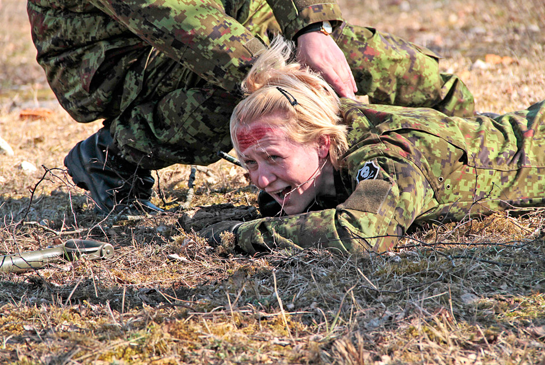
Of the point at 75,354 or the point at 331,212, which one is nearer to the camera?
the point at 75,354

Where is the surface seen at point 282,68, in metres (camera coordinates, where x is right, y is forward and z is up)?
(0.06, 5.83, 0.65)

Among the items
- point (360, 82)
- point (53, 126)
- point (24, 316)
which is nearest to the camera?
point (24, 316)

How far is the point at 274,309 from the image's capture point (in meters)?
4.12

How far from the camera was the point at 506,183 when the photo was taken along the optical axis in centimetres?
584

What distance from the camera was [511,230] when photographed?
18.2ft

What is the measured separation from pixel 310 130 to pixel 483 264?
140 centimetres

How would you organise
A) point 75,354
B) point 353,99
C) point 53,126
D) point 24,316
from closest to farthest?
point 75,354, point 24,316, point 353,99, point 53,126

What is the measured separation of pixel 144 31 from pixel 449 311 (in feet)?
9.43

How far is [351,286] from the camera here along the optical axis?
4309 millimetres

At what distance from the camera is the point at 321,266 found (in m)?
4.73

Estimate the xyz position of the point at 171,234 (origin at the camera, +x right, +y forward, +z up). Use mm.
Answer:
(-619, 6336, -323)

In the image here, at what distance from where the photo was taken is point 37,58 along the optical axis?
747cm

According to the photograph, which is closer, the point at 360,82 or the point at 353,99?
the point at 353,99

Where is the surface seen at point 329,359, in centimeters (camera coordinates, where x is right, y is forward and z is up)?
(19, 346, -60)

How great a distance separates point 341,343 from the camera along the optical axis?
11.4ft

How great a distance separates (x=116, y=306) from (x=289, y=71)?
76.3 inches

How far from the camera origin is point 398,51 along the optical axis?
7.48m

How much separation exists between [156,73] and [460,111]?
2.45 meters

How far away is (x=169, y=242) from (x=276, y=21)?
1969mm

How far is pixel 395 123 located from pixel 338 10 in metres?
1.17

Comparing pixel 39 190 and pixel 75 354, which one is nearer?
pixel 75 354

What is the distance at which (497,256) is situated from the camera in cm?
472
